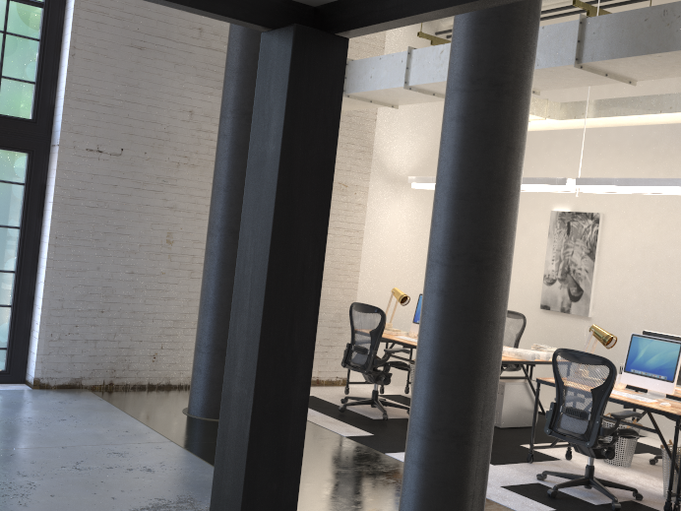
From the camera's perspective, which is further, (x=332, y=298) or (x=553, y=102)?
(x=332, y=298)

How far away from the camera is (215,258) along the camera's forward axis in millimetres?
7744

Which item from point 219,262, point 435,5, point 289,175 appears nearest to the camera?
point 435,5

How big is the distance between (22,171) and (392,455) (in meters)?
4.37

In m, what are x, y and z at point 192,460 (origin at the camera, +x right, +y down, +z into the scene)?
(-1.07, 1.48, 6.33)

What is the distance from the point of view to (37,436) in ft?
21.4

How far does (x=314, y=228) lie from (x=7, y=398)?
6392 mm

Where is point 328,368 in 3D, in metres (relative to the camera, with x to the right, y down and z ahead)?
(-0.14, 1.31, 10.09)

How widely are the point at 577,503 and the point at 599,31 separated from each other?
3295 millimetres

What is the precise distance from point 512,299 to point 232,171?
463cm

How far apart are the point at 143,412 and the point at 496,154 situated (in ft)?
13.8

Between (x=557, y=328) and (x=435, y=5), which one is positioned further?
(x=557, y=328)

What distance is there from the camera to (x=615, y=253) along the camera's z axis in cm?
968

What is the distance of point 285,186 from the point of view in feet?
6.76

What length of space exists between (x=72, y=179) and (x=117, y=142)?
577 mm

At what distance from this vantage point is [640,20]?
17.3 feet

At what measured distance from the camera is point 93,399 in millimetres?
8028

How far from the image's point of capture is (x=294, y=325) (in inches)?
82.9

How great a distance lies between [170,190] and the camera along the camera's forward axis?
881cm

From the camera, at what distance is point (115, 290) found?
8566 mm

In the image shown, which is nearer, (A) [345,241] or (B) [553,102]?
(B) [553,102]

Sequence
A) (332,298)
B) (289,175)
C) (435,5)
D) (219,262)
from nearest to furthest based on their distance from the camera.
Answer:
(435,5), (289,175), (219,262), (332,298)

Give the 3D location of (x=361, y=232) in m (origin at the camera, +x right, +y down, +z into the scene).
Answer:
(0.25, -0.27, 10.20)
